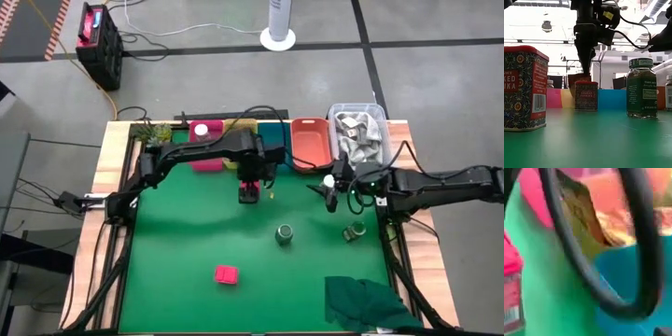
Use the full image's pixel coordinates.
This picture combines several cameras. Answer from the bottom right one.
the point at (616, 257)/the point at (513, 234) closer to camera: The point at (616, 257)
the point at (512, 209) camera distance: 48.8 cm
the point at (606, 203) vs the point at (592, 223) closest: The point at (592, 223)
